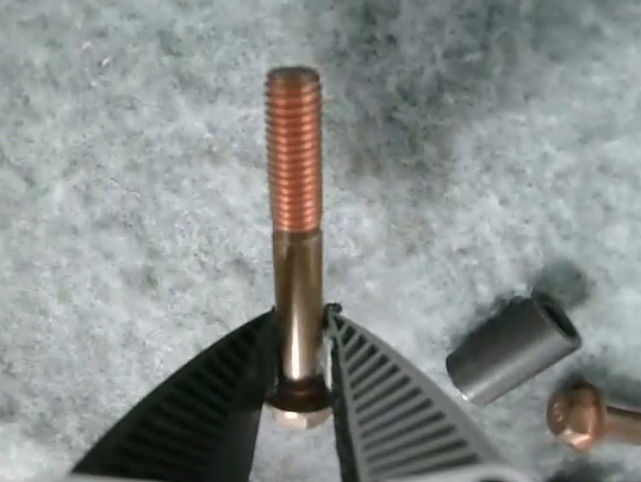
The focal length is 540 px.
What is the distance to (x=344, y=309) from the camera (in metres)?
0.17

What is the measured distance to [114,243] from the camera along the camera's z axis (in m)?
0.17

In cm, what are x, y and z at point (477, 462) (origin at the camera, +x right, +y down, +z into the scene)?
(2.4, 3.3, 8.2)

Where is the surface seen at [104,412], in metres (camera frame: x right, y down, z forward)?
(-0.082, 0.065, 0.202)

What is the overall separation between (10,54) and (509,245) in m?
0.14

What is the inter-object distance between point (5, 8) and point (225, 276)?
93 mm

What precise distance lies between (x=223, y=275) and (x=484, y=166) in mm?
83

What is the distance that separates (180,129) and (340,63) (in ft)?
0.15

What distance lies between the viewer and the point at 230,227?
0.16 m

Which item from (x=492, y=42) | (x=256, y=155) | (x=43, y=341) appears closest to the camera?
(x=492, y=42)

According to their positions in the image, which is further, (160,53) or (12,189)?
(12,189)

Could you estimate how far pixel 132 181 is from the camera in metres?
0.16

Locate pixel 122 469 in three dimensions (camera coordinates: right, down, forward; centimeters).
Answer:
(-3.1, 3.5, 8.2)

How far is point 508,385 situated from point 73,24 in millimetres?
154

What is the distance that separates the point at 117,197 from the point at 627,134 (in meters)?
0.14

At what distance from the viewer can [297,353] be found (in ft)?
0.39

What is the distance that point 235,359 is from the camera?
111 millimetres

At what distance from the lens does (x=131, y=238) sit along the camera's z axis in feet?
0.54

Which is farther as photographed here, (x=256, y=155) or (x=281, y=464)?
(x=281, y=464)

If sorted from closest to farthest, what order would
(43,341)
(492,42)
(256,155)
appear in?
1. (492,42)
2. (256,155)
3. (43,341)

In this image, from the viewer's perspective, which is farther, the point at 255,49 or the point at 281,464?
the point at 281,464

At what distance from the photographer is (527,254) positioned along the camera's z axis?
0.15 m

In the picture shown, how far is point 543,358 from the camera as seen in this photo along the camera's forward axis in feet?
0.49
